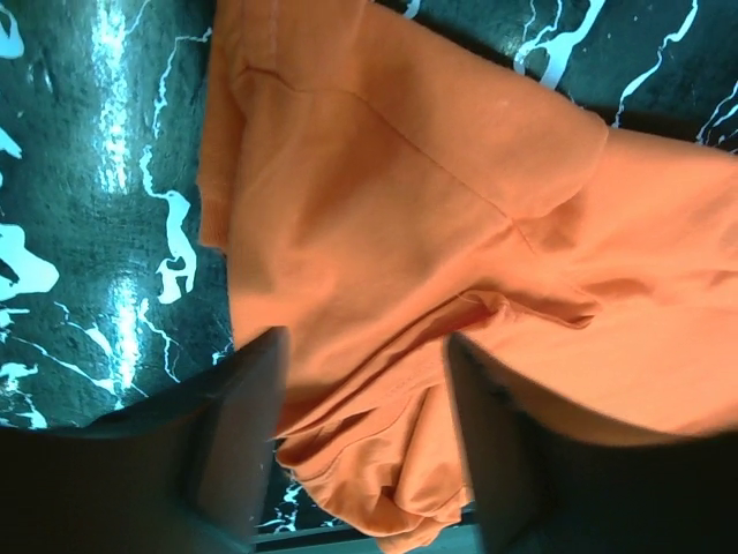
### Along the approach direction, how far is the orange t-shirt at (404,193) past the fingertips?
35 mm

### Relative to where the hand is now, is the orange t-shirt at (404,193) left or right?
Right

